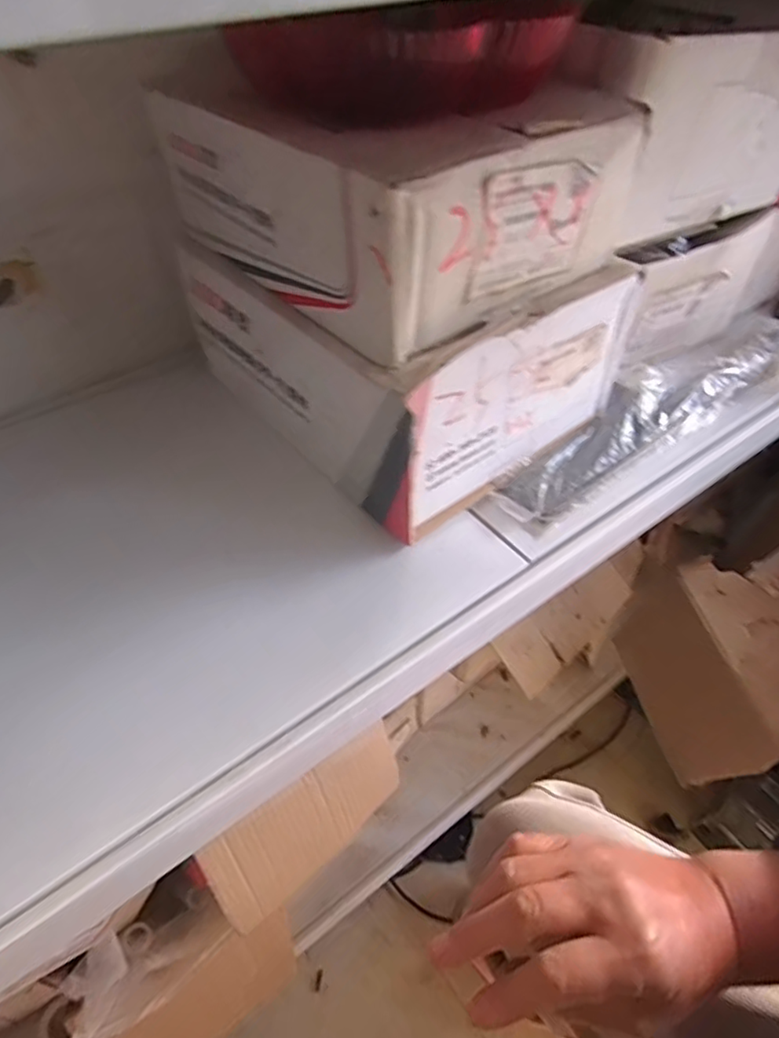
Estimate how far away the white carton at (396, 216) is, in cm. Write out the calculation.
Opposite edges: (148, 110), (646, 132)
Physical size ≈ 32.3 cm
Size in pixels = √((646 − 148)² + (132 − 110)²) = 498 px
Focal length ≈ 610 px
Depth = focal length × physical size ÷ size in pixels = 610 × 32.3 ÷ 498 = 39.6 cm
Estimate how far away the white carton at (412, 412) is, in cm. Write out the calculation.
Opposite edges: (180, 271), (639, 294)
Physical size ≈ 35.2 cm
Size in pixels = √((639 − 180)² + (294 − 271)²) = 460 px
Depth = focal length × physical size ÷ size in pixels = 610 × 35.2 ÷ 460 = 46.7 cm
